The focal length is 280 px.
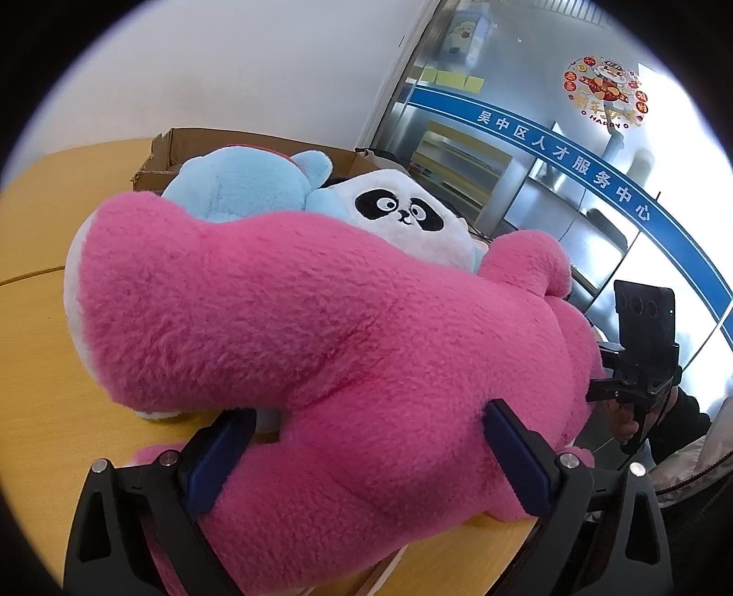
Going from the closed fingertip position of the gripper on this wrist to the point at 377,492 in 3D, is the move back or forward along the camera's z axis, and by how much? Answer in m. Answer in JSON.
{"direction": "back", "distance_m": 0.047}

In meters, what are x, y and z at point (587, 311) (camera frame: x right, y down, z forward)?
(0.631, -0.013, 0.634)

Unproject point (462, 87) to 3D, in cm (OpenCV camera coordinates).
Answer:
(35.3, -85.9, 75.1)

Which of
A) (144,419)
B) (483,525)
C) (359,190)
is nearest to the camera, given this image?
(144,419)

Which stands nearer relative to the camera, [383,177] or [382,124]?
[383,177]

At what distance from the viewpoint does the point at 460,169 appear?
2.864ft

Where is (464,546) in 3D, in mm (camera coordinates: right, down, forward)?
(66, 161, 138)

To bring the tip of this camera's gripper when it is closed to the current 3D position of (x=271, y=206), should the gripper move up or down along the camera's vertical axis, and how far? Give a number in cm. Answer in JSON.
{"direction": "up", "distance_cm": 10.6}

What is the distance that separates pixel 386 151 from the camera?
3.293 feet

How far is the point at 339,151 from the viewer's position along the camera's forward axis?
0.566 m

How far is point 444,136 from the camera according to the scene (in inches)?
34.65

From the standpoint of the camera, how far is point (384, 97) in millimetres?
922

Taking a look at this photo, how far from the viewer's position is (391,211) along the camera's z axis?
8.26 inches

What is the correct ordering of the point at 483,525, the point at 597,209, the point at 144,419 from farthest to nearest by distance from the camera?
the point at 597,209 > the point at 483,525 > the point at 144,419

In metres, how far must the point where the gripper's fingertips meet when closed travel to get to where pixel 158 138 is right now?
0.481

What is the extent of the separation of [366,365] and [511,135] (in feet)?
3.151

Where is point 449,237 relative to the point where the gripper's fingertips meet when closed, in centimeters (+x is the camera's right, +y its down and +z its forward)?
(6.7, -10.1, 9.1)

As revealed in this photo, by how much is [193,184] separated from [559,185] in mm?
887

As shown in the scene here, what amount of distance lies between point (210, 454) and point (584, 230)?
899 mm

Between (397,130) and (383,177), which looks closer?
(383,177)

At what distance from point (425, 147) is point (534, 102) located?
485 millimetres

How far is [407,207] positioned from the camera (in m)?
0.217

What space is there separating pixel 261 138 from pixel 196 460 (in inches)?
22.50

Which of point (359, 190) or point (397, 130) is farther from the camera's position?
point (397, 130)

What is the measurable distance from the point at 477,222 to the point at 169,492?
994 millimetres

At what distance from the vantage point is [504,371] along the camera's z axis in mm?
115

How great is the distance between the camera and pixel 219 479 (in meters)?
0.073
